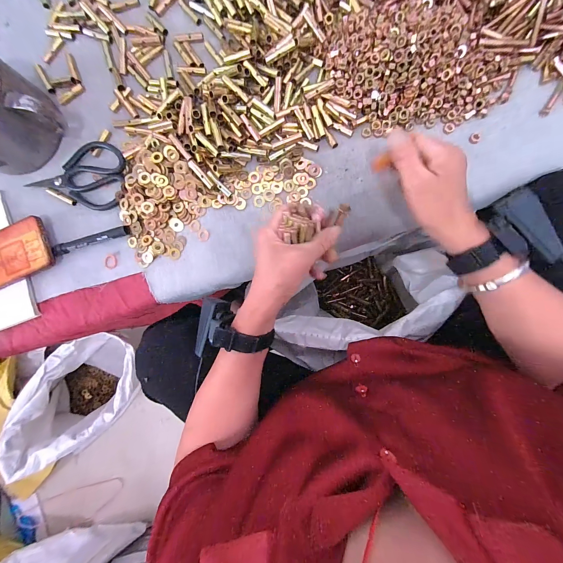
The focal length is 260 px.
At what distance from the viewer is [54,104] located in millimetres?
400

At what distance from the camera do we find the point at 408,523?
0.570 feet

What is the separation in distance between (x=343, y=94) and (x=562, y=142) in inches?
11.46

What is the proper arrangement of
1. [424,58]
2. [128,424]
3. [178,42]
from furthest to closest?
[128,424], [178,42], [424,58]

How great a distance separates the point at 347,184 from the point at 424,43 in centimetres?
18.1

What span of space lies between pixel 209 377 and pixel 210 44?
18.13 inches

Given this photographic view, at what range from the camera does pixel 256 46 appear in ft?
1.187

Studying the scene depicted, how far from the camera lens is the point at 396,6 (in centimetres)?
35.2

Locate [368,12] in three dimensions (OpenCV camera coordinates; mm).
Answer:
(114, -350, 345)

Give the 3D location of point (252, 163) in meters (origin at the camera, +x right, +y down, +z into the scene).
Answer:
(-0.041, -0.171, 0.382)

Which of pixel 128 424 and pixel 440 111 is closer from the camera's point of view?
pixel 440 111

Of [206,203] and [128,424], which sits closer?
[206,203]

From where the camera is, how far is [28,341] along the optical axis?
0.393 meters

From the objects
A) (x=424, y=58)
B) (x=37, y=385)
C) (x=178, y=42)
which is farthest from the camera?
(x=37, y=385)

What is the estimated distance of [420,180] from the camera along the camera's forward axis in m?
0.264

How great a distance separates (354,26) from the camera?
1.146 ft

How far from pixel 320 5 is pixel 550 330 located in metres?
0.489

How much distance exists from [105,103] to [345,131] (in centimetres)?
35.5

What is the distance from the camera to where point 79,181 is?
390 millimetres

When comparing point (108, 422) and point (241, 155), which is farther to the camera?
point (108, 422)

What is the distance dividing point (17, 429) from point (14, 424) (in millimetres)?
19

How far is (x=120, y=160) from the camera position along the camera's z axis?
381 millimetres

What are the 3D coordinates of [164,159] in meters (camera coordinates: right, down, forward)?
(-0.161, -0.168, 0.366)
